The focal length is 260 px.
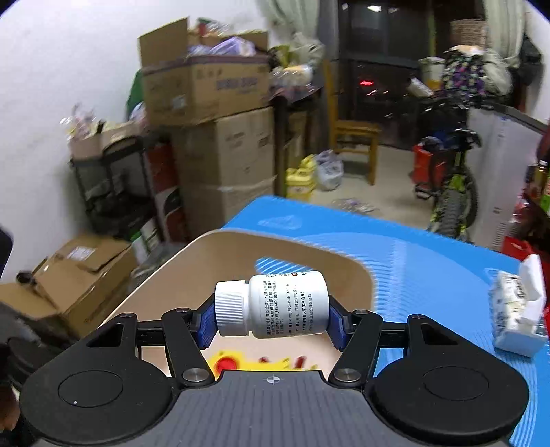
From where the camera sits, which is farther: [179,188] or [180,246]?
[179,188]

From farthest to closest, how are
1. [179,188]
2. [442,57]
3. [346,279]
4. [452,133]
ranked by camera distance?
[442,57] > [179,188] > [452,133] > [346,279]

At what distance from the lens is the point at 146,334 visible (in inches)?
3.30

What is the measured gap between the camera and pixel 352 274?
0.25 metres

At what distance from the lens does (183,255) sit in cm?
26.5

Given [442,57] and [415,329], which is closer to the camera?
[415,329]

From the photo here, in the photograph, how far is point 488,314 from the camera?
30.0cm

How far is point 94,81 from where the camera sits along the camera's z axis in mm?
793

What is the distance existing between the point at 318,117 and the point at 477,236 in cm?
138.8

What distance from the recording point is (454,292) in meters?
0.35

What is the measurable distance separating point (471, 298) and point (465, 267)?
0.09 metres

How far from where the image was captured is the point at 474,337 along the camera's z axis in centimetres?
27.3

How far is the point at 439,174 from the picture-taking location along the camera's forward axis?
1485mm

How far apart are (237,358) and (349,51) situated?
3.14 meters

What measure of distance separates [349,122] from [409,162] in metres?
0.98

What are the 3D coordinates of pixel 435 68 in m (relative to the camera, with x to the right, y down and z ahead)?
(1.473, -1.584, 1.589)

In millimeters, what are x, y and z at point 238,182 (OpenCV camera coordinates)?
(-142, -234, 996)

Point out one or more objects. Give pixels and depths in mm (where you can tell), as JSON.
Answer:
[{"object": "white tissue pack", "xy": [515, 309]}, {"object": "bicycle", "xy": [453, 193], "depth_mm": 606}, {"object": "bin", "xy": [193, 275], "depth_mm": 286}, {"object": "white pill bottle", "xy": [285, 303], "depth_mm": 116}]
